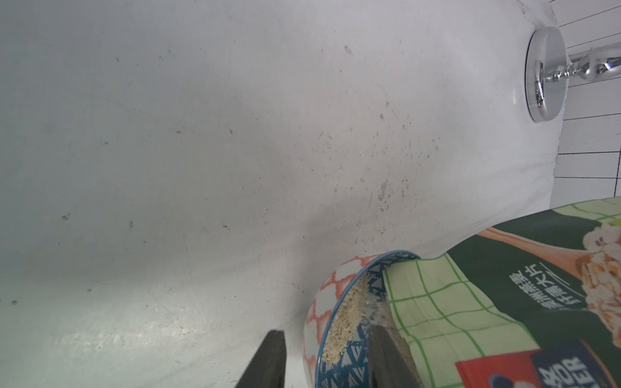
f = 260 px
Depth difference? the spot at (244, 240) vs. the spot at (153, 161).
3.2 centimetres.
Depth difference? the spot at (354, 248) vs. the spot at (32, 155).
11.2 centimetres.
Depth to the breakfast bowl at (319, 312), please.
14.9 centimetres.
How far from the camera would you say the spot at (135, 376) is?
13.6 centimetres.
